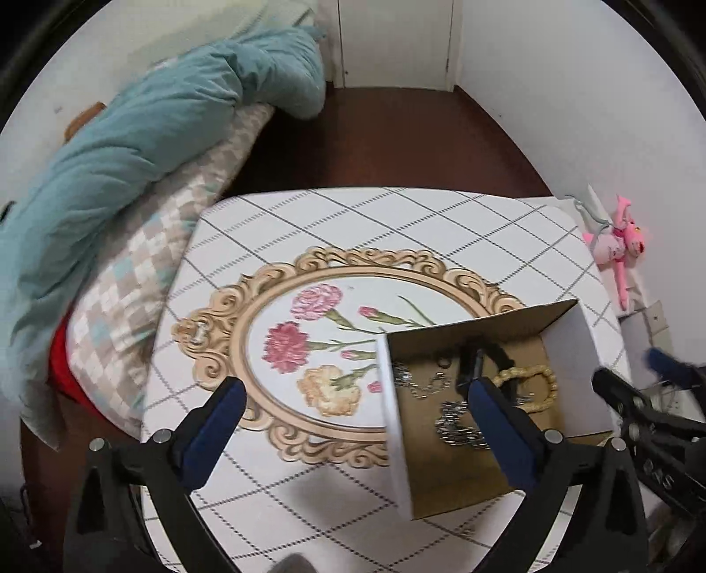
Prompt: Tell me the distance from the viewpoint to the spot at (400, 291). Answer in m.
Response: 0.259 m

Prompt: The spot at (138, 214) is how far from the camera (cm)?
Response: 29.8 cm

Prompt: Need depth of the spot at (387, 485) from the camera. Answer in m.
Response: 0.178 m

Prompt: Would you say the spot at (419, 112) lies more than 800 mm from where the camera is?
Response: yep

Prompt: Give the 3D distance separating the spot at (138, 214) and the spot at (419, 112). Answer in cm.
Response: 162.4 cm

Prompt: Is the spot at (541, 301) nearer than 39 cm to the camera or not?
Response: yep

